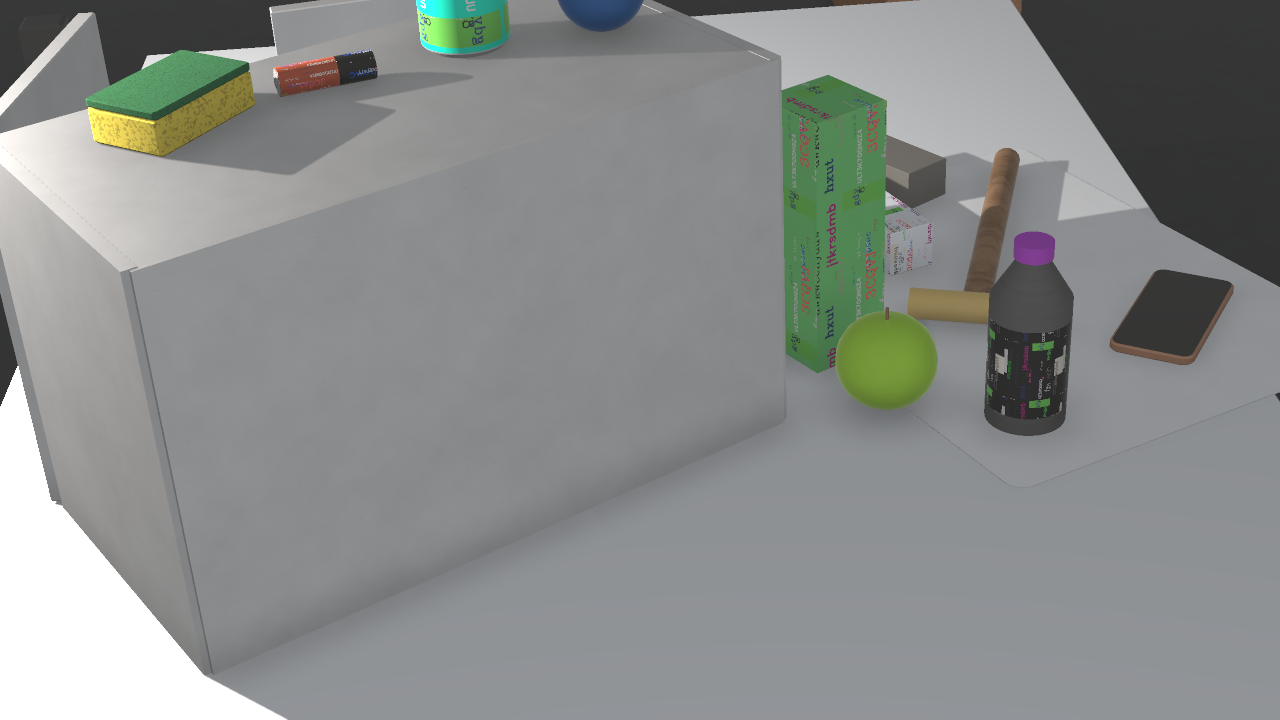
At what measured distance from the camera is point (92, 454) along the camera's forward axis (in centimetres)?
135.0

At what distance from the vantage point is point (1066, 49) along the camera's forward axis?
455.5 centimetres

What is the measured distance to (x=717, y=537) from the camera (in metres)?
1.406

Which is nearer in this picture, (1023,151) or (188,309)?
(188,309)

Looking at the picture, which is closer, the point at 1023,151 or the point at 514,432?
the point at 514,432

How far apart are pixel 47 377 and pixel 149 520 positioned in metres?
0.169

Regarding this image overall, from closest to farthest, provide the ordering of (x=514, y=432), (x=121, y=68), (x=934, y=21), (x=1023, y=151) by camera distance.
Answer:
(x=514, y=432) < (x=1023, y=151) < (x=934, y=21) < (x=121, y=68)

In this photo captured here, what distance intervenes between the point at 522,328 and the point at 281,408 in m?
0.182

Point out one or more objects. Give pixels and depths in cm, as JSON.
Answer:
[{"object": "battery", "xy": [325, 73], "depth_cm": 136.5}, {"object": "sponge", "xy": [170, 102], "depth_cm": 128.5}]

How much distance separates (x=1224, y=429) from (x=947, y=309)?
258mm

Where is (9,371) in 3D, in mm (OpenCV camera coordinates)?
(-1128, 21, 3494)

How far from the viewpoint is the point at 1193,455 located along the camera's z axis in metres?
1.466

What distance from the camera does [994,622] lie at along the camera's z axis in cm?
130.6

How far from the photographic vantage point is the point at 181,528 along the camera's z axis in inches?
48.94

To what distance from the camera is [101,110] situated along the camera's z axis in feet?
4.256

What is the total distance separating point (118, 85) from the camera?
1316mm

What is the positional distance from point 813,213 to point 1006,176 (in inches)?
15.15

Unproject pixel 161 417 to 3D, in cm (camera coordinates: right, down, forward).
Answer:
(-29.4, 3.5, 119.8)
